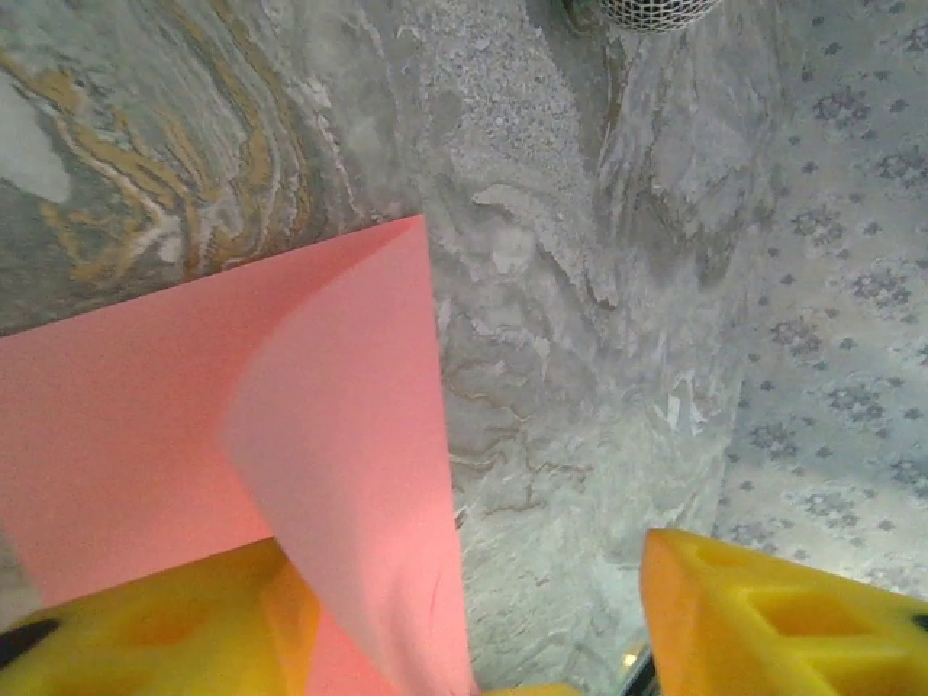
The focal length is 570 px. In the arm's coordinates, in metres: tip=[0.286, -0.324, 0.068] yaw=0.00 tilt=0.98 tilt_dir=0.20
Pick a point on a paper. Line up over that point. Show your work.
Paper: at (311, 340)
Where the gripper would land: (288, 479)
Offset right in the image ≈ 0.008 m
Offset up in the image ≈ 0.028 m
Image right, in the arm's axes = (cos(yaw), sin(yaw)) = (cos(0.00), sin(0.00)) = (1.000, 0.000)
Image up, in the arm's axes = (-sin(yaw), cos(yaw)) = (0.000, 1.000)
Move = offset right × image right + offset up × image up = 0.008 × (1.000, 0.000) + 0.028 × (0.000, 1.000) = (0.008, 0.028) m
Target = tip + move = (0.286, -0.324) + (0.008, 0.028) = (0.294, -0.296) m
Length of the move = √(0.008² + 0.028²) = 0.029 m
Lined up before moving (within 0.02 m)? 0.029 ≥ 0.02, so no
